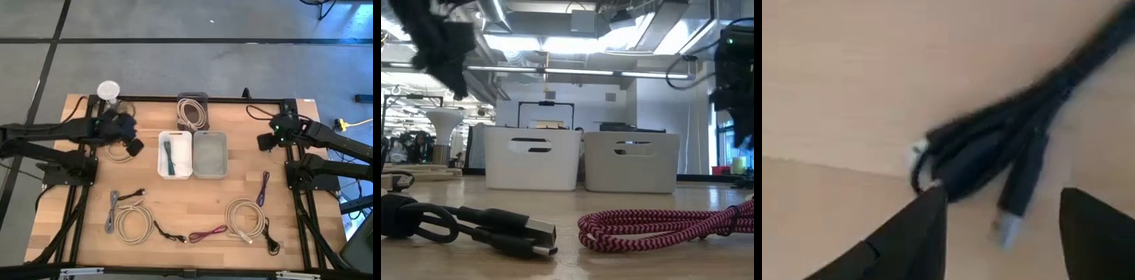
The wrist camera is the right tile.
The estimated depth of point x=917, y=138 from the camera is 18.6 centimetres.
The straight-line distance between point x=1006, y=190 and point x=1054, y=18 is 7.5 centimetres.
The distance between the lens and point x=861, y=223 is 19.0 centimetres.
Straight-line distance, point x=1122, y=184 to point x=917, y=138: 8.7 centimetres.
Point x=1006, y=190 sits 18.0 centimetres from the camera.
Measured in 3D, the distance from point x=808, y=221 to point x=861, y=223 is 2.4 centimetres.
